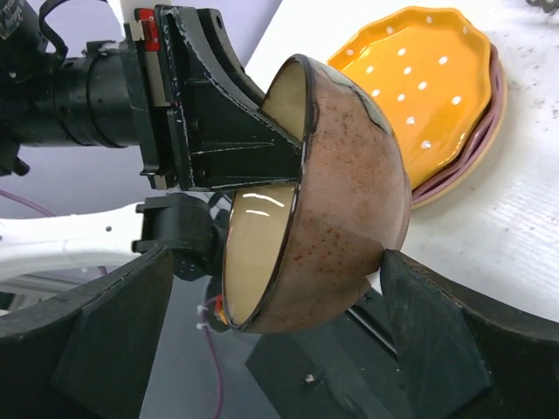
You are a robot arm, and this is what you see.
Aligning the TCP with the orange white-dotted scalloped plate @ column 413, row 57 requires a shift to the right.
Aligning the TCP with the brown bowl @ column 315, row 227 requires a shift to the right.
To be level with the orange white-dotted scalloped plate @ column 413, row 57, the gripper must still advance 0.261m.
